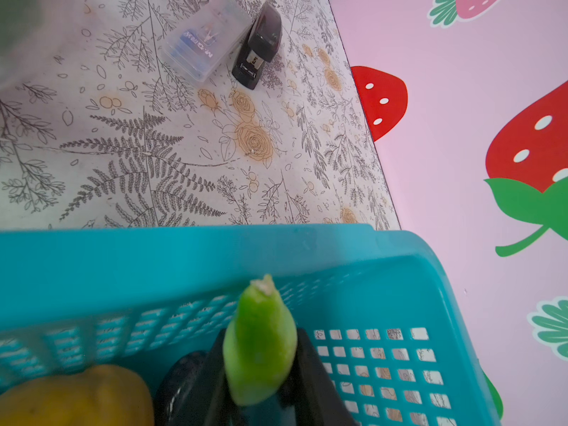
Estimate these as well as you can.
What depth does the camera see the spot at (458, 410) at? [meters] 0.137 m.
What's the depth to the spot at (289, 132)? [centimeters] It's about 27.6 cm away.
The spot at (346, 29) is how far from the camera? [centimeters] 48.9 cm or so.
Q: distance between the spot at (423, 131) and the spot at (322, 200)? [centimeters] Around 22.8 cm, point to point.
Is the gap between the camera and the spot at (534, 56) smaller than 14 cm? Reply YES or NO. NO
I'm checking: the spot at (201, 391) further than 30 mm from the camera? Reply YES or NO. YES
